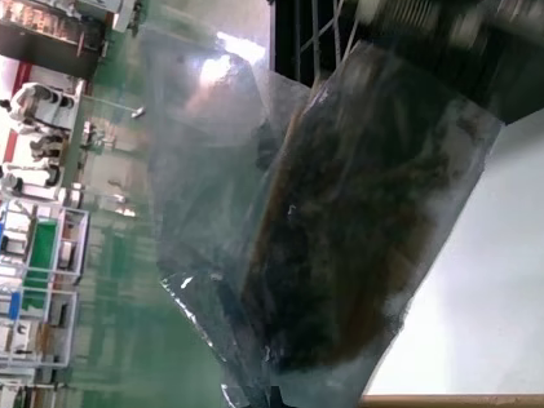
the point at x=149, y=380 observed depth (feet)	11.9
the point at x=190, y=395 observed depth (feet)	9.7
the point at x=412, y=328 observed depth (feet)	1.8
the point at x=41, y=252 observed depth (feet)	19.6
